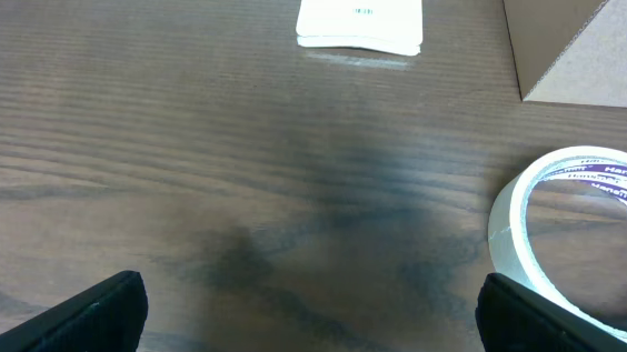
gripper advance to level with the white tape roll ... 8 centimeters
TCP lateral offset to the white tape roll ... Right by 15 centimeters
